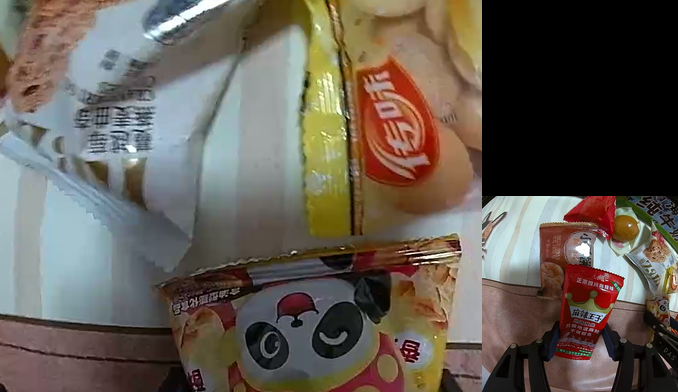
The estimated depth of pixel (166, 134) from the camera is 9.2 cm.
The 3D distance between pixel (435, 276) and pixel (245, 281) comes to 4.1 cm.
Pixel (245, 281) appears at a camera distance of 8.3 cm.
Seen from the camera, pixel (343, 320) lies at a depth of 7.4 cm.
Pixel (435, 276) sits 7.5 cm from the camera.
